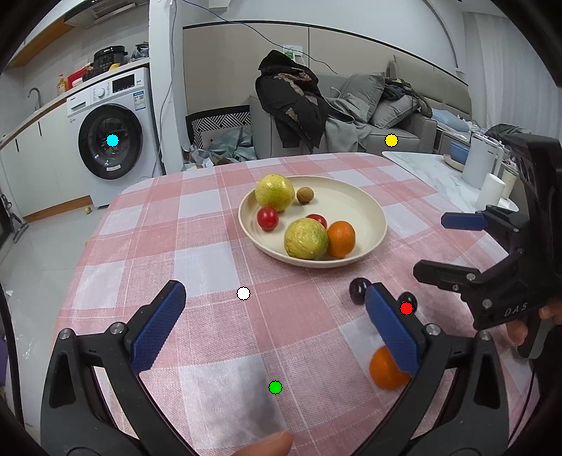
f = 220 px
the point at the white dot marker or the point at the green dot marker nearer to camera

Going with the point at the green dot marker.

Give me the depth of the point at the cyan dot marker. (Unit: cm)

The point at the cyan dot marker sits about 108.9 cm away.

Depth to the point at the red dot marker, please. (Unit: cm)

It's about 7.9 cm away.

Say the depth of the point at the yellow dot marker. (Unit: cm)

126.2 cm.

